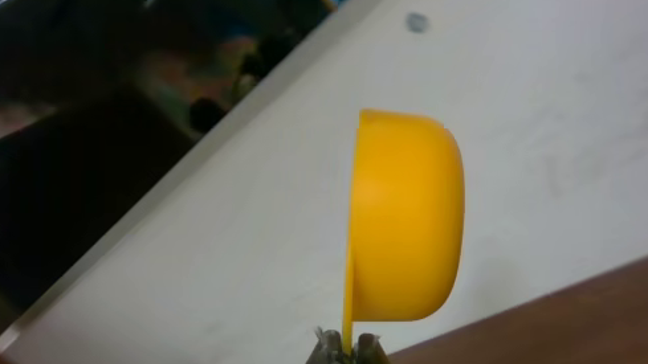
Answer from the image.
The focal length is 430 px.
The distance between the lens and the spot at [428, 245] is 9.4 cm.
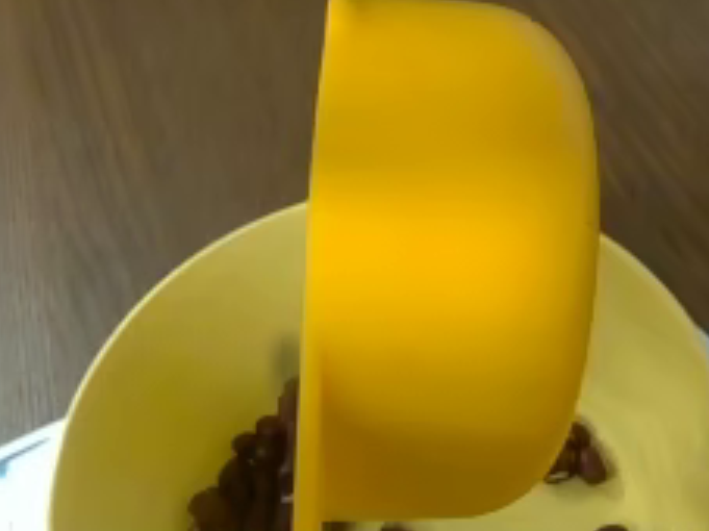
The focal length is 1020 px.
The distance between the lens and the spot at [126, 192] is 35.6 cm.
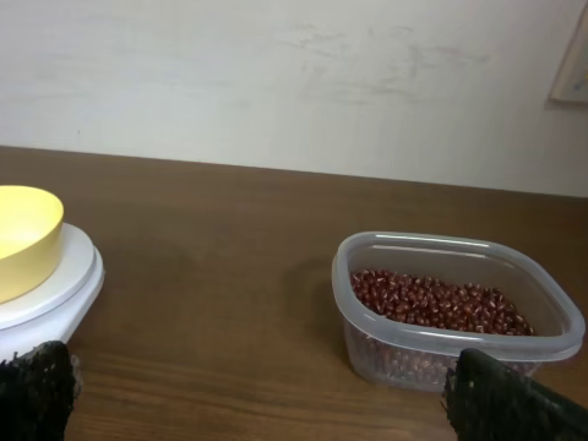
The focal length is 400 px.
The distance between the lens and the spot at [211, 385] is 28.1 cm.
